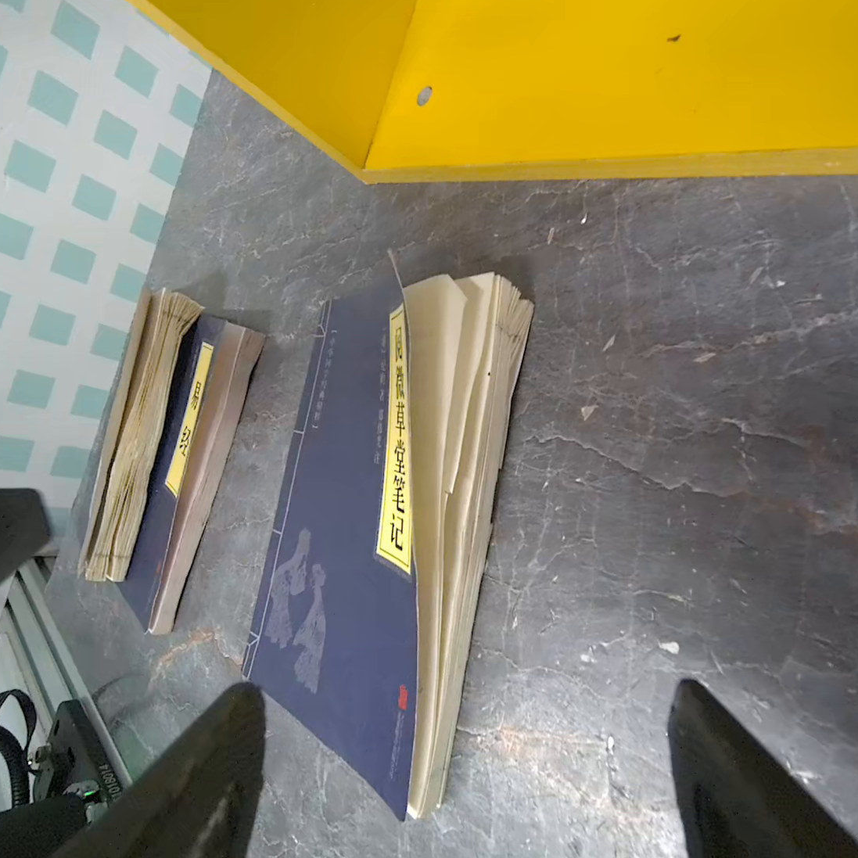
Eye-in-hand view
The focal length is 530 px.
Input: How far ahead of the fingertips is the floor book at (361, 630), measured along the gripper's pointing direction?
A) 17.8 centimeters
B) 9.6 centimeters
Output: B
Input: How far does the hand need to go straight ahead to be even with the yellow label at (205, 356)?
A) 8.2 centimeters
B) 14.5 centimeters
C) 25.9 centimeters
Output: C
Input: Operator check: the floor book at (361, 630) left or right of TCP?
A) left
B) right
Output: A
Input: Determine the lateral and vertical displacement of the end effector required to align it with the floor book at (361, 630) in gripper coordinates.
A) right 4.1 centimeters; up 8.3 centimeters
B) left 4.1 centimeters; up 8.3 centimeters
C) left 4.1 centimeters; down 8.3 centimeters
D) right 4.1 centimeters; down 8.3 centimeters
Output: C
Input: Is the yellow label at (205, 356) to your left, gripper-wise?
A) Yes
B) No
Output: A
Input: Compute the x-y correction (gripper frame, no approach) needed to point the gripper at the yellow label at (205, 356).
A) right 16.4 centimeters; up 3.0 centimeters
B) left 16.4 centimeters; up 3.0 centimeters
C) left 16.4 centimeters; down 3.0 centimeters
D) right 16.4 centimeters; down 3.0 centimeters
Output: C
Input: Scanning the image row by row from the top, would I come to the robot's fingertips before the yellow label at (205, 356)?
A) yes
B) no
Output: B
